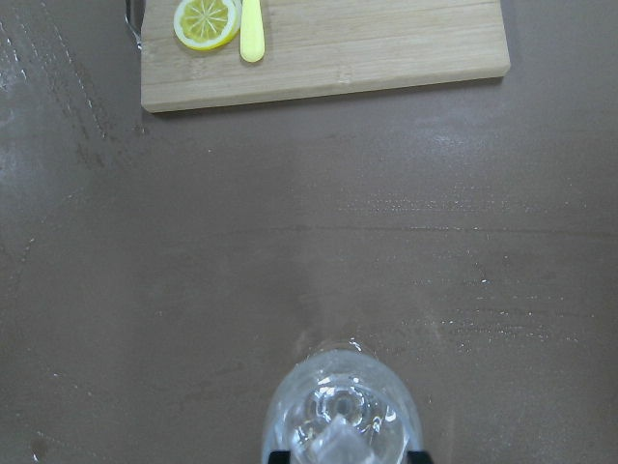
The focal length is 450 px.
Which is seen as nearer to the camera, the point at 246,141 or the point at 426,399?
the point at 426,399

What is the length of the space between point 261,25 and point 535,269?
31.7 centimetres

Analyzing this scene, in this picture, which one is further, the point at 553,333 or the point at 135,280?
the point at 135,280

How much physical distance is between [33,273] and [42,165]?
101 mm

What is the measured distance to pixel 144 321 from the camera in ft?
1.268

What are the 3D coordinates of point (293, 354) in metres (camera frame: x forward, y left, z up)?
(0.371, 0.014, -0.103)

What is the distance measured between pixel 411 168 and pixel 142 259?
0.824 ft

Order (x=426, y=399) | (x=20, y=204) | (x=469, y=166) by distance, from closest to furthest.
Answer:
(x=426, y=399) < (x=469, y=166) < (x=20, y=204)

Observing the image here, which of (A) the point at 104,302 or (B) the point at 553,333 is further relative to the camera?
(A) the point at 104,302

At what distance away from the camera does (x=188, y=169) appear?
1.340 feet

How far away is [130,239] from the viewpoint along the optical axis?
1.316ft

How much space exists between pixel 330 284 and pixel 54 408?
0.258 meters

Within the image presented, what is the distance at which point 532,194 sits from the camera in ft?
1.245

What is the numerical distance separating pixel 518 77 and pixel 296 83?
198mm

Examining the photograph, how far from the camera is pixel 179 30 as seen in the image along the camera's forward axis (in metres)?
0.407

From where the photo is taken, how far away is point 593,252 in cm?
36.7

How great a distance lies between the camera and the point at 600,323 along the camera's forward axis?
0.357 meters

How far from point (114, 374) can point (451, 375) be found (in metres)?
0.281

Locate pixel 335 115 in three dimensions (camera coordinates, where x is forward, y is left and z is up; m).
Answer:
(0.406, -0.023, 0.105)

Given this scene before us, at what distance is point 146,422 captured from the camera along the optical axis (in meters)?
0.371

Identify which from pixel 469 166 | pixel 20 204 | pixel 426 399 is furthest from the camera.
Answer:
pixel 20 204

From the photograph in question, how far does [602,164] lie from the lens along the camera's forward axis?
37.9cm

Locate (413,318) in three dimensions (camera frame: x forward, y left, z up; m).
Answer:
(0.369, -0.086, -0.073)
